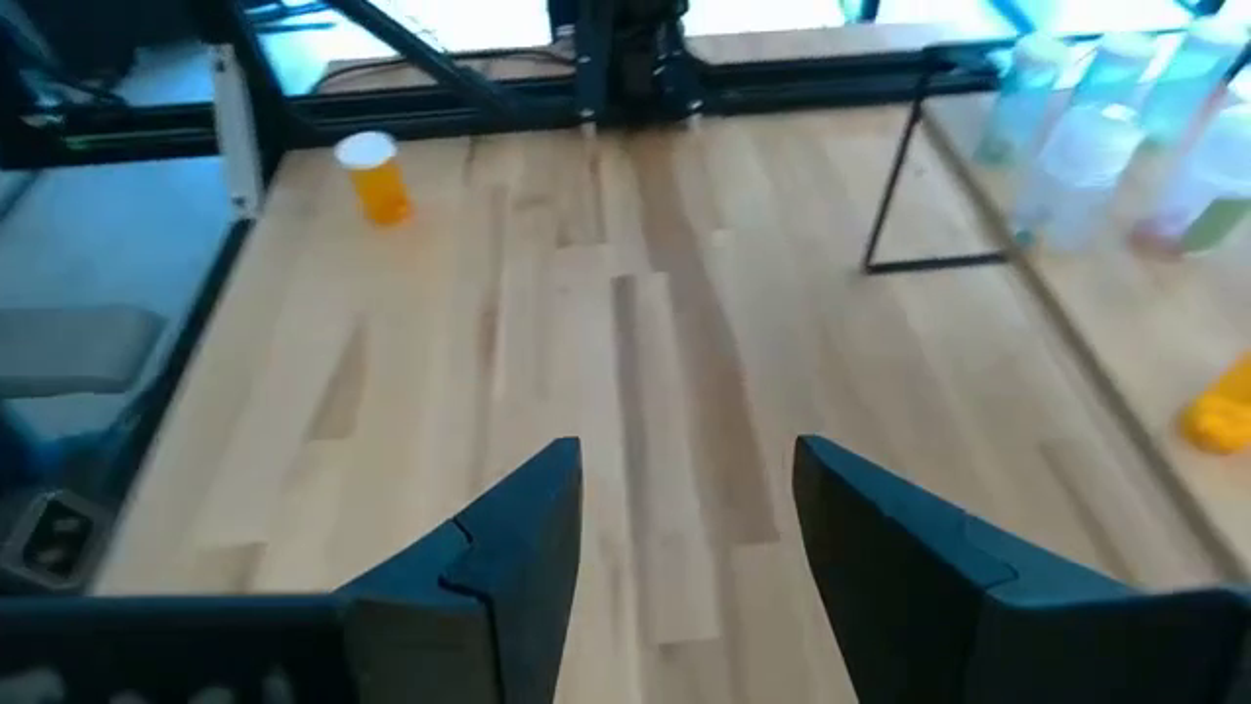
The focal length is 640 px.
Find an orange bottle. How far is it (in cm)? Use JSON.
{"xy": [1218, 413], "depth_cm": 22.9}
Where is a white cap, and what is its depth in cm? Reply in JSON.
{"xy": [1040, 51], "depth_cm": 34.4}
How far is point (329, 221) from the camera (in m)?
0.557
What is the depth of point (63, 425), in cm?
41.1
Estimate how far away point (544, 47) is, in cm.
73.4
